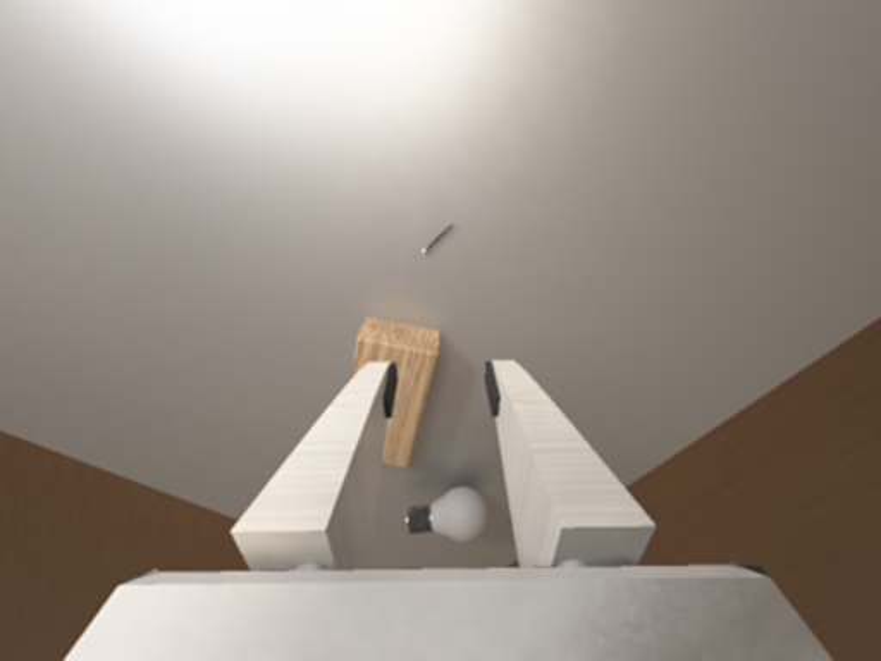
What vertical correction in the tool frame aligns the tool tip with the bulb? (in cm) A rough figure will do. Spell it out. -> down: twenty-four centimetres
Along the approach axis, how far is the block ahead of the jaws? (in cm) A rough figure will do. Spell it out. -> eleven centimetres
From the jaws, how far left or right is the bulb? (in cm) A rough figure will do. Spell it out. -> right: one centimetre
How far are you from the point at (353,176)? Measure from the fingertips. (in cm) A rough figure will do. Spell it out. -> sixteen centimetres
From the wrist camera, does the point at (506,284) show up left or right of the gripper? -> right
Need the left-right offset of the block wrt the fingertips. (in cm) A rough figure will do. Spell it out. -> left: two centimetres
How do I get my jaws over to the point at (876,9)? Need all three directions. (in cm) A rough figure will do. Spell it out. -> right: twenty-two centimetres, then up: thirteen centimetres, then forward: thirteen centimetres
How far does the arm still need to advance before the fingertips are even with the bulb? (in cm) A rough figure will do. Spell it out. -> ten centimetres
